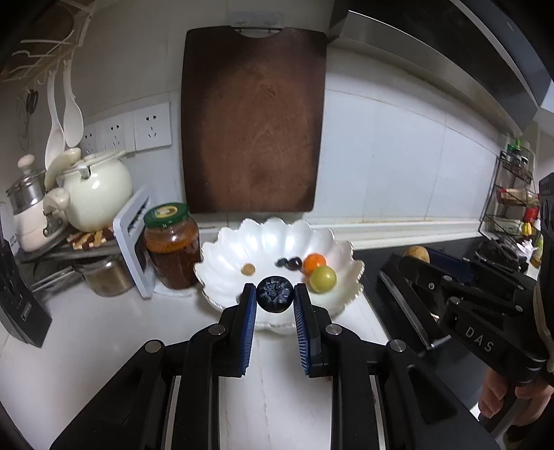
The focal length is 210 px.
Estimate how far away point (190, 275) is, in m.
0.355
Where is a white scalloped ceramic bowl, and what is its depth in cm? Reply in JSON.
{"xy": [258, 244], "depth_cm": 45.7}
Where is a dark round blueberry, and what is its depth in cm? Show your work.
Location: (274, 291)
Edge pixels: (275, 275), (275, 312)
Span in pixels = 312 - 275 = 37 px
True span ≈ 2.2 cm
Distance = focal length · true span / span in pixels = 210 · 2.2 / 37 = 12.5 cm
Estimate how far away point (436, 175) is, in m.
0.480
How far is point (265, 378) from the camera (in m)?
0.236
